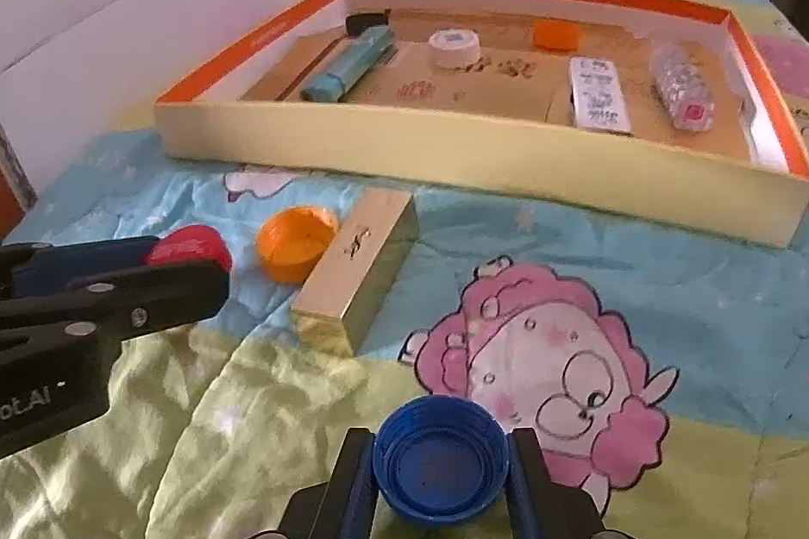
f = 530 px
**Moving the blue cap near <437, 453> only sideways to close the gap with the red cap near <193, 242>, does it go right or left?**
left

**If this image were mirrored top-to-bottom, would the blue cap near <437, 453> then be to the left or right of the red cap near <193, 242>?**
right

